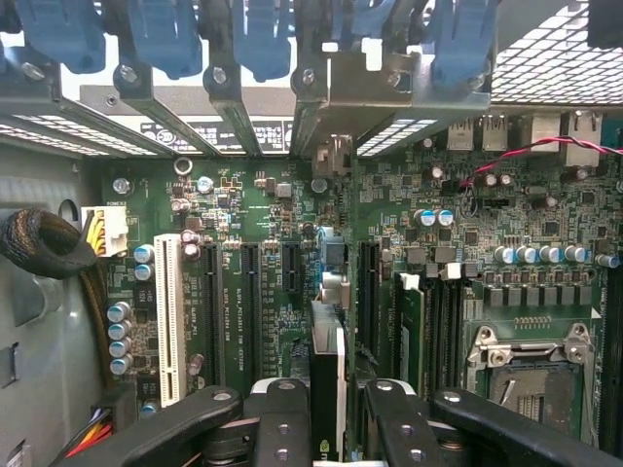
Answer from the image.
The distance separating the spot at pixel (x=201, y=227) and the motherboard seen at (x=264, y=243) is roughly 3.3 centimeters.
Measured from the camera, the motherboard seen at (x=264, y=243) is 20.2 centimeters away.
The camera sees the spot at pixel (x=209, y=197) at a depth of 19.8 centimeters.
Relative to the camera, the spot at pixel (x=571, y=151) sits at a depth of 17.9 centimeters.
